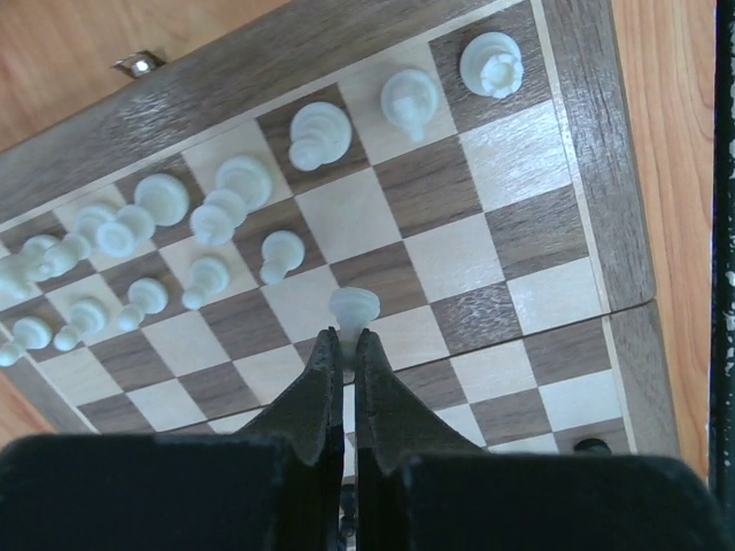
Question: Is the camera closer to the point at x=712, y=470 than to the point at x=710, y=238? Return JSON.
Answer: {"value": false}

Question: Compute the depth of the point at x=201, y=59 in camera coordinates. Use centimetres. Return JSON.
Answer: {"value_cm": 15.8}

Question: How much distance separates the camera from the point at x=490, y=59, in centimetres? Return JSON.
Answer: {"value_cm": 14.6}

